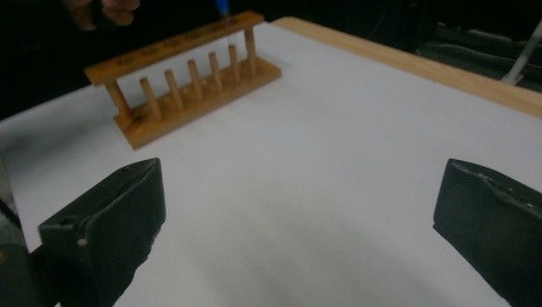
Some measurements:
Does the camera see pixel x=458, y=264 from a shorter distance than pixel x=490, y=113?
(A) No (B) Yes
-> (B) Yes
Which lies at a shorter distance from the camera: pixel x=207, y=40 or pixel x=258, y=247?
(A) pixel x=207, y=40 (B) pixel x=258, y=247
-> (B) pixel x=258, y=247
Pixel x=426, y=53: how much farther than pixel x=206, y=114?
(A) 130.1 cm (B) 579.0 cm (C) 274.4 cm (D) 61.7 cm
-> (A) 130.1 cm
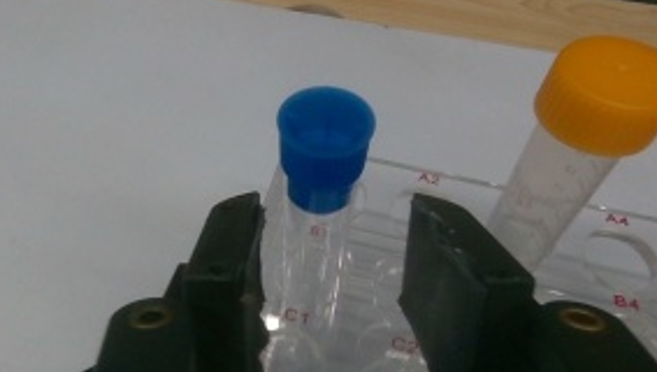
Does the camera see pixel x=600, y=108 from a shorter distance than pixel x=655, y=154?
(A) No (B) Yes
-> (B) Yes
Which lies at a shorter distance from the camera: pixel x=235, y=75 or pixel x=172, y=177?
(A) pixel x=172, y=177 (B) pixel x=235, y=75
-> (A) pixel x=172, y=177
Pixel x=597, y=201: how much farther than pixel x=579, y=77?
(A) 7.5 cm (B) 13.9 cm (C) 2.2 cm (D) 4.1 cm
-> (B) 13.9 cm
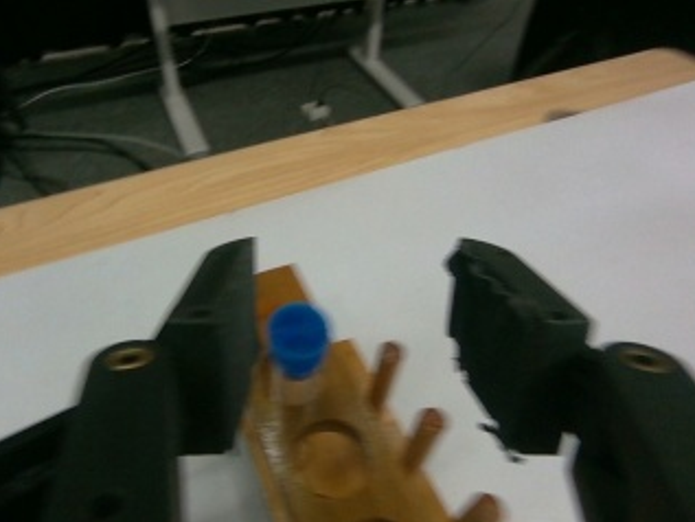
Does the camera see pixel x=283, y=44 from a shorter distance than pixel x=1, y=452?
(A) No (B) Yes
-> (A) No
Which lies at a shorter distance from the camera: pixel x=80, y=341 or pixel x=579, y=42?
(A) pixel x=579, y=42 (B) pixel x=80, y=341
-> (B) pixel x=80, y=341
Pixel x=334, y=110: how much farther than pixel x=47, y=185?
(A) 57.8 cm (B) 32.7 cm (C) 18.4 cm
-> (B) 32.7 cm
